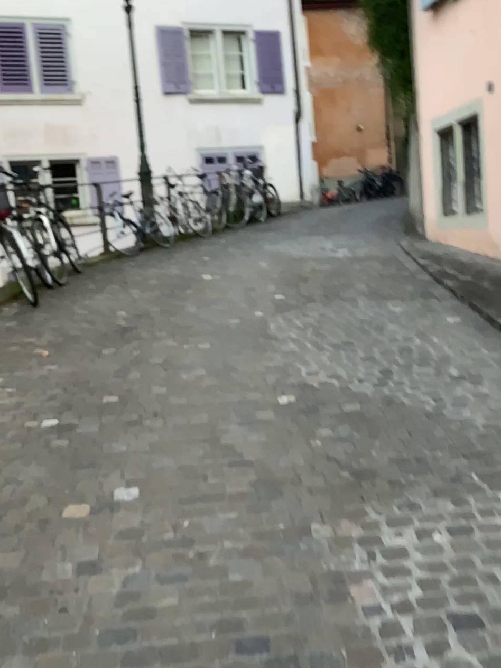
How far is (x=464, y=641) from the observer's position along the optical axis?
221 cm

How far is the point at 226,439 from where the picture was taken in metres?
3.78

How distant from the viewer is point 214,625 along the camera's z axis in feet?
7.76

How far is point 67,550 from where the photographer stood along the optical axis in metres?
2.83

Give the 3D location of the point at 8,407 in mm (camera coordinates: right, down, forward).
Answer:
(-1230, 376, 4361)

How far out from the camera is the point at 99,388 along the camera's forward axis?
462 centimetres

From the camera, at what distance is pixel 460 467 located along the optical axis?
3.30 metres

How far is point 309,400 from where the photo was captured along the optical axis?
13.9 feet

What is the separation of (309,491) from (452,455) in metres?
0.64

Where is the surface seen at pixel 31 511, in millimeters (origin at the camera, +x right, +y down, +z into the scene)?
(-796, 645, 3140)

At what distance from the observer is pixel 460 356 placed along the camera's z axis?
15.5ft

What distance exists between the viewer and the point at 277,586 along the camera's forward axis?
2543 millimetres

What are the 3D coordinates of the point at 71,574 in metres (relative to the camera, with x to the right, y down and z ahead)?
(-0.55, 0.74, 2.67)
